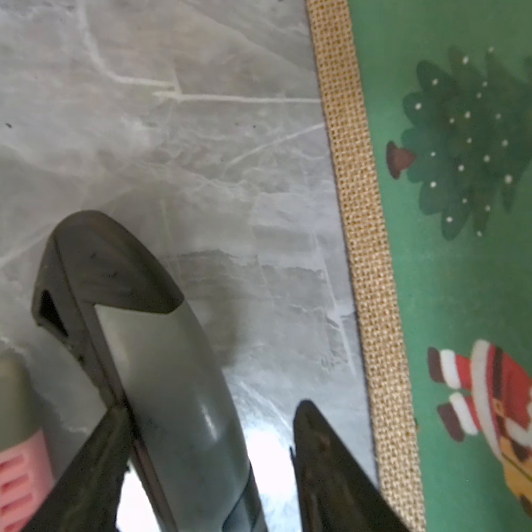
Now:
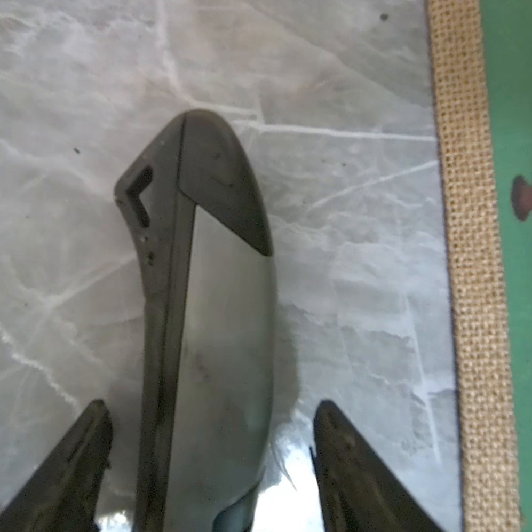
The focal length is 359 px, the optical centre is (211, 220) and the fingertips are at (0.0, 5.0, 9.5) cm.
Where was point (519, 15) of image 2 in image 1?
[378, 5]
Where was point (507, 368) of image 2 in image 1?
[395, 304]
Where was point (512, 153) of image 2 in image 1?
[383, 123]
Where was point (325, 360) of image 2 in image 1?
[251, 296]
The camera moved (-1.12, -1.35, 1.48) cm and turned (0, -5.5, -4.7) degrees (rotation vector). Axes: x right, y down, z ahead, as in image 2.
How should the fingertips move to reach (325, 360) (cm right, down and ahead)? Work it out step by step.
In image 1: (251, 296)
Lens distortion: small
With the camera's turn undone = (251, 296) rotated by (0, 5.5, 4.7) degrees = (280, 302)
Shift in y = 302 - 360 = -58 px
Pixels from centre = 302 - 220 = 82 px
Depth = (focal length * move down - pixels from centre * move ahead) / shift = (359 * (-1.35) - 82 * 1.48) / (-58) = (-484.65 - 121.36) / (-58) = -606.01 / (-58) = 10.4 cm
Right of the camera ≈ 3.3 cm
Down from the camera ≈ 3.8 cm
From the fingertips = (right, down, depth) - fingertips = (3.3, 3.8, 10.4) - (0.0, 5.0, 9.5) = (3.3, -1.2, 0.9) cm
Between the fingers? maybe
